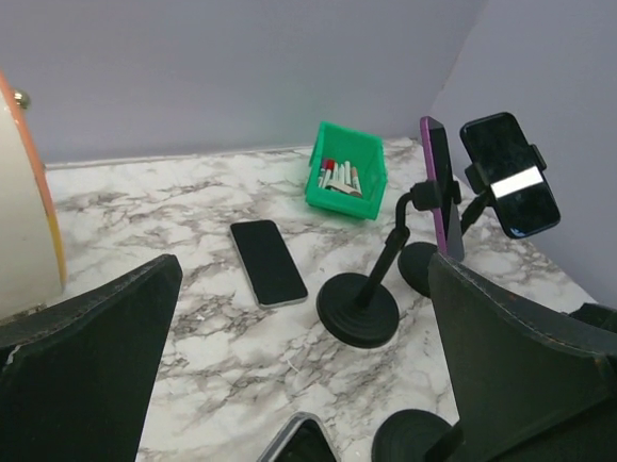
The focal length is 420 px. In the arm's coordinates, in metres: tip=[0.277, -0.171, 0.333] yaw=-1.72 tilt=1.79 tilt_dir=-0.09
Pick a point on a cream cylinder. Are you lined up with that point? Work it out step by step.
Cream cylinder: pixel (22, 265)
Going straight down, the gripper lands: below the image
Offset right in the image ~ -0.182 m
Offset up in the image ~ 0.119 m
Image right, in the arm's axes = (cos(yaw), sin(yaw)) = (cos(-1.72), sin(-1.72)) = (-0.149, -0.989)
Image up, in the arm's axes = (-sin(yaw), cos(yaw)) = (0.989, -0.149)
Move = offset right * image right + offset up * image up = -0.182 * (-0.149, -0.989) + 0.119 * (0.989, -0.149) = (0.145, 0.162) m
New position = tip + move = (0.277, -0.171) + (0.145, 0.162) = (0.422, -0.009) m
Length of the move = sqrt(0.145**2 + 0.162**2) = 0.217 m
Lined up (within 0.02 m)? 0.217 >= 0.02, so no
